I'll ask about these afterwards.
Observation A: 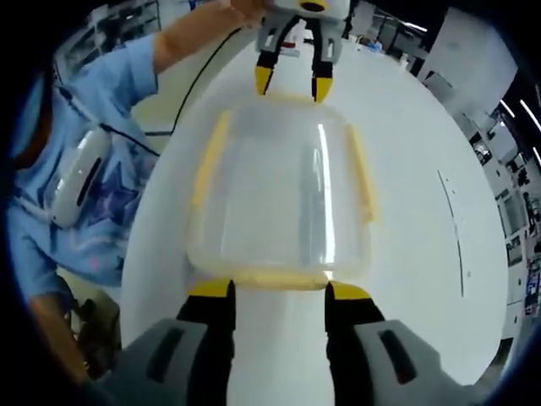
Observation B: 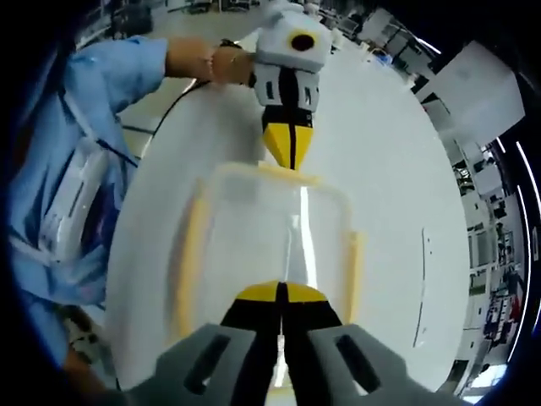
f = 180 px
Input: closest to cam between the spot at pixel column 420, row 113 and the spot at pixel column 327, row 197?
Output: The spot at pixel column 327, row 197.
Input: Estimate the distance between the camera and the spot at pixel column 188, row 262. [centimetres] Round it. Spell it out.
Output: Twelve centimetres.
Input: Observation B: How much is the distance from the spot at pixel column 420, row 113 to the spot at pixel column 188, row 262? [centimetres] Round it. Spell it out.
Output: One hundred twenty-six centimetres.
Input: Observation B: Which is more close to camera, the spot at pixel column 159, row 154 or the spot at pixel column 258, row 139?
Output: The spot at pixel column 159, row 154.
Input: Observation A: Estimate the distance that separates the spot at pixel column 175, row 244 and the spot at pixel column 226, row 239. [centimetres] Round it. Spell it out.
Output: Six centimetres.
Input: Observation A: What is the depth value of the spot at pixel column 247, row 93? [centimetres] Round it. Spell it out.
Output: Thirty-two centimetres.
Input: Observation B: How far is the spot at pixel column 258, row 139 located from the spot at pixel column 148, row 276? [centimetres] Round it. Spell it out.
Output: Twenty-four centimetres.
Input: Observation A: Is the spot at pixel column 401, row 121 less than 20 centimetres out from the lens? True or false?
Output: False.
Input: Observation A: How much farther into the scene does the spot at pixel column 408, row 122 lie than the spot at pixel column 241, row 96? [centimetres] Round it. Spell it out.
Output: Six centimetres.
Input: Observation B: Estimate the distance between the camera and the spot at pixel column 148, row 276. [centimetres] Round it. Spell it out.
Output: Fifteen centimetres.
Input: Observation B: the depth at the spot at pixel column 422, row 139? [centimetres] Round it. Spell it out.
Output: Fifty-three centimetres.
